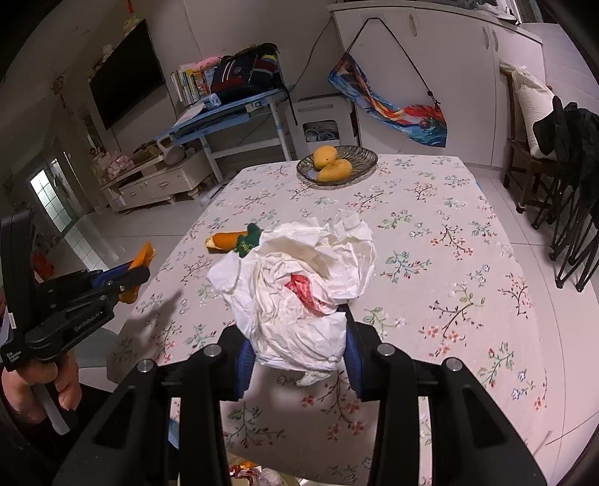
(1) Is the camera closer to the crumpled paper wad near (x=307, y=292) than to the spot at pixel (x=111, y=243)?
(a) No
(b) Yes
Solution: (b)
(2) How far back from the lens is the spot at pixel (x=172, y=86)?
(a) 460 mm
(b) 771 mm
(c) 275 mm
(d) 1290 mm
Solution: (d)
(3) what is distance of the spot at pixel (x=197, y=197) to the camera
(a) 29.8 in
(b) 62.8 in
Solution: (b)
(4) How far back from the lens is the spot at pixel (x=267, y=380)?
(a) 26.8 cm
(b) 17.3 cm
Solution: (b)
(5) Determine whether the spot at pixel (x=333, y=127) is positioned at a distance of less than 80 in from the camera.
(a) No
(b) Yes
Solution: (b)
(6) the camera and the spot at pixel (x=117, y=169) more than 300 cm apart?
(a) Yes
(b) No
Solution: (b)
